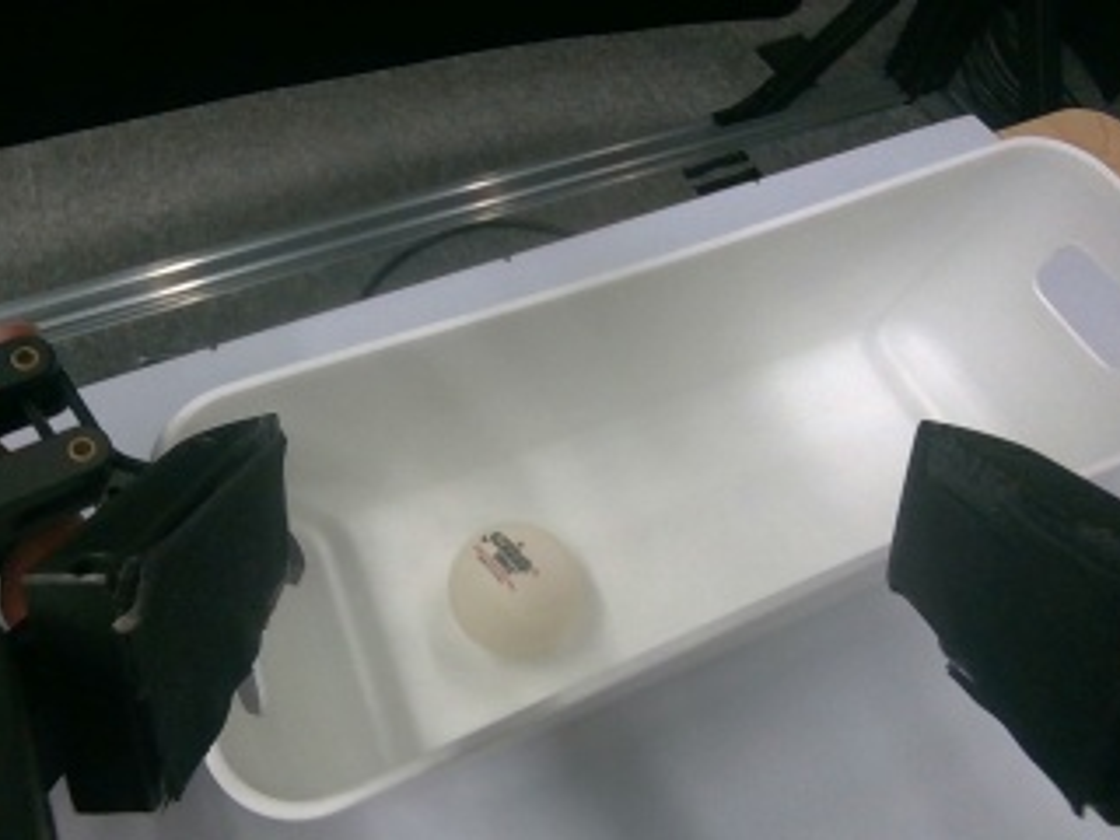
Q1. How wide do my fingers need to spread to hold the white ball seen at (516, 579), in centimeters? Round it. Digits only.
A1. 4

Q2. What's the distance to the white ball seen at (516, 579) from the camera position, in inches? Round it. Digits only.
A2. 10

